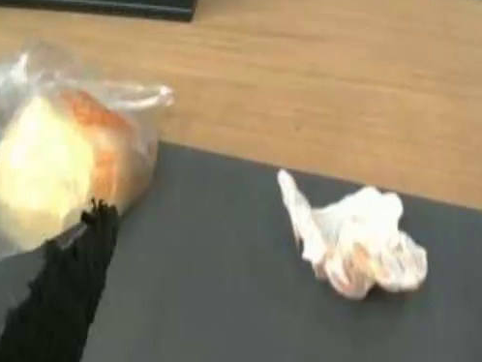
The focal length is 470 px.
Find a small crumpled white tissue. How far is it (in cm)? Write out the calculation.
Pixel: (355, 244)
Edge pixels: (300, 246), (403, 211)
Size in pixels = sqrt((403 - 300)**2 + (246 - 211)**2) = 109 px
True size ~ 6.5 cm
Depth = focal length * true size / size in pixels = 470 * 6.5 / 109 = 28.0 cm
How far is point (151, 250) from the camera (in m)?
0.274
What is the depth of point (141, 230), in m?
0.282
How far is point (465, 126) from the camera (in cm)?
36.9
